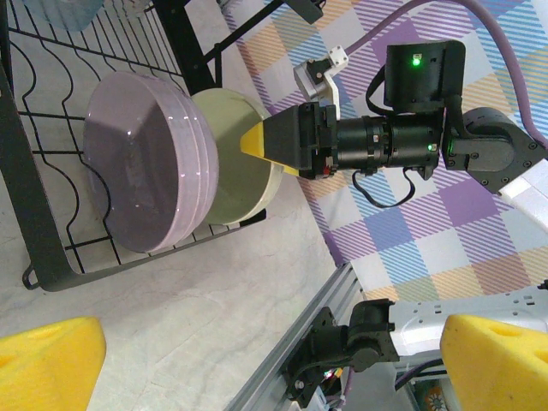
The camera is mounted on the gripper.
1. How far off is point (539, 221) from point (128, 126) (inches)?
16.5 inches
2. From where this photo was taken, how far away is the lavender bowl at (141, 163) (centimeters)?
33.7 centimeters
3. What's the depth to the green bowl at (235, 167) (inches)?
15.5 inches
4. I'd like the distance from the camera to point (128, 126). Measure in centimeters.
32.3 centimeters
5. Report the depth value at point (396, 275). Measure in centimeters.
80.1 centimeters
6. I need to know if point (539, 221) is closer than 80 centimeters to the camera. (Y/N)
Y
